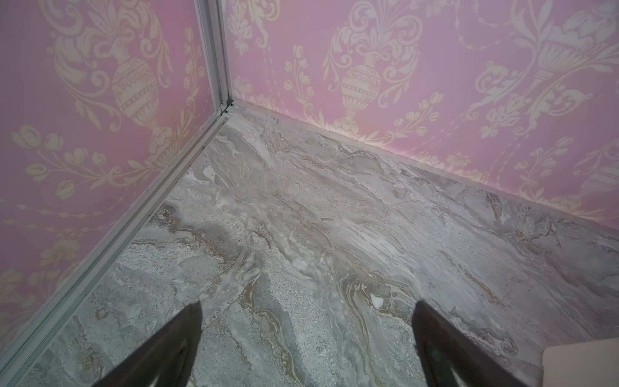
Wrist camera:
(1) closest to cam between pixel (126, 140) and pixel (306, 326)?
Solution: Pixel (306, 326)
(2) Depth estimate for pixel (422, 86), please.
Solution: 0.429 metres
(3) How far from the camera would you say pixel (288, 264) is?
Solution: 0.342 metres
